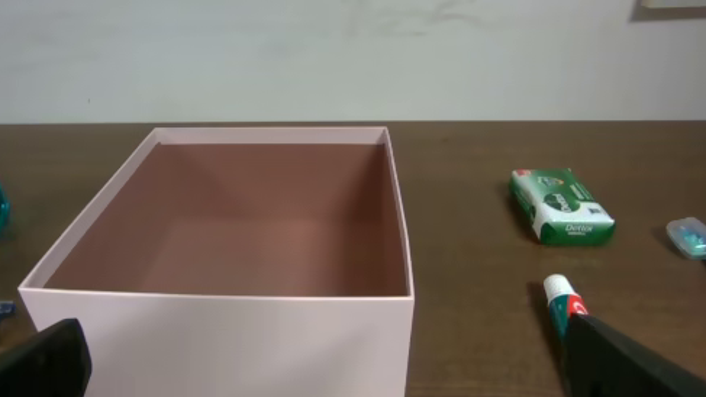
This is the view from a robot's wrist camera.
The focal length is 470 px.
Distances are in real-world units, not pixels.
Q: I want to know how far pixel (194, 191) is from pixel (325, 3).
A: Close to 0.291 m.
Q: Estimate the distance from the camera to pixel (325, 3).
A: Roughly 0.553 m.
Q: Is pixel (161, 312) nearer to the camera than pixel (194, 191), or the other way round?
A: It's pixel (161, 312).
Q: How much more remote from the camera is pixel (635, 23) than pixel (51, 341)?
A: The gap is 0.497 m.
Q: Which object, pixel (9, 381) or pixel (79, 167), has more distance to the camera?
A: Pixel (79, 167), I'd say.
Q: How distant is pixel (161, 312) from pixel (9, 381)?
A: Somewhere around 0.156 m.
